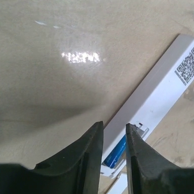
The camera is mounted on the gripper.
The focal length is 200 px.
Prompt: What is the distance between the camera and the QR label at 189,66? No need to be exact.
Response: Approx. 0.16 meters.

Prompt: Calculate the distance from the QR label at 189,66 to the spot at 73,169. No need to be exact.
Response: Approx. 0.14 meters.

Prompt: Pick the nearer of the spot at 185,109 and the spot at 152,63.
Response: The spot at 152,63.

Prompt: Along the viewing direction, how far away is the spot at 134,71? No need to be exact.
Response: Approx. 0.17 meters.

